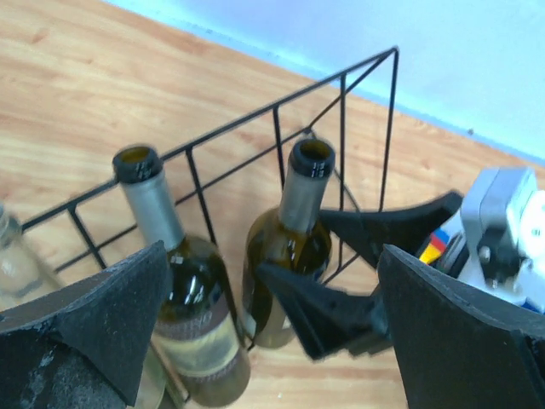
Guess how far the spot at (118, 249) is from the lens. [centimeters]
Approximately 42.0 centimeters.
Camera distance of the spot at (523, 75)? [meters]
Approximately 0.585 meters.
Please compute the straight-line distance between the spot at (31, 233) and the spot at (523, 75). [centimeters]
Looks like 72.8 centimeters.
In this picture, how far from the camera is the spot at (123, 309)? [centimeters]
I'd estimate 10.6 centimeters.
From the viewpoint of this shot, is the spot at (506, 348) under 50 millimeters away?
no
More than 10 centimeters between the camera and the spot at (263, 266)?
yes
